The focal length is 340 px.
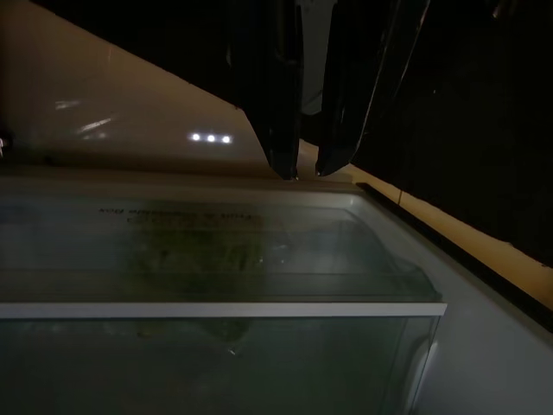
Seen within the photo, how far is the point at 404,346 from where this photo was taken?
0.996 feet

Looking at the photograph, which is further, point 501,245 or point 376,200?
point 501,245

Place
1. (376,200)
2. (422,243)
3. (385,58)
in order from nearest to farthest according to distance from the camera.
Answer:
(385,58)
(422,243)
(376,200)

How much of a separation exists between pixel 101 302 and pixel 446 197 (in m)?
0.53

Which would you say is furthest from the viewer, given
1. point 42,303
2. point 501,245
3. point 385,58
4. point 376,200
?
point 501,245

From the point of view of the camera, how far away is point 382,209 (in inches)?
16.33

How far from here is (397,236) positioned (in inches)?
14.14

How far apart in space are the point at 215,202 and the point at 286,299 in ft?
0.74

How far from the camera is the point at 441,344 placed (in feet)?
0.90

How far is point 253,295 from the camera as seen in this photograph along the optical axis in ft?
0.80

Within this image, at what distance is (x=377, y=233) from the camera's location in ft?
1.33

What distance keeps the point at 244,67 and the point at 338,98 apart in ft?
0.07

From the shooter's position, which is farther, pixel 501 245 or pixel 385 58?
pixel 501 245

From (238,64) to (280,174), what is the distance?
0.03 metres

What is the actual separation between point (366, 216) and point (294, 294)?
217 mm

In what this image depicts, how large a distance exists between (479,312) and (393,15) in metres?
0.24

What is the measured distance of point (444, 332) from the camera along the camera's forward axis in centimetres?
27.1

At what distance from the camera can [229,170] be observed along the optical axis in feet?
1.63

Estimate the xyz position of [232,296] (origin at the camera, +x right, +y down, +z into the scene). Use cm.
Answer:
(-3.0, 5.7, 23.8)

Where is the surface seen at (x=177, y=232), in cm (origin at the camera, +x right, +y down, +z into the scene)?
(-10.1, 1.8, 35.4)

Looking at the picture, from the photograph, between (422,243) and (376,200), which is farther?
(376,200)

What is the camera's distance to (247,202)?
445 millimetres

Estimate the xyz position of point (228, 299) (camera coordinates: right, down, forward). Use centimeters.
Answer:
(-3.2, 5.8, 23.3)
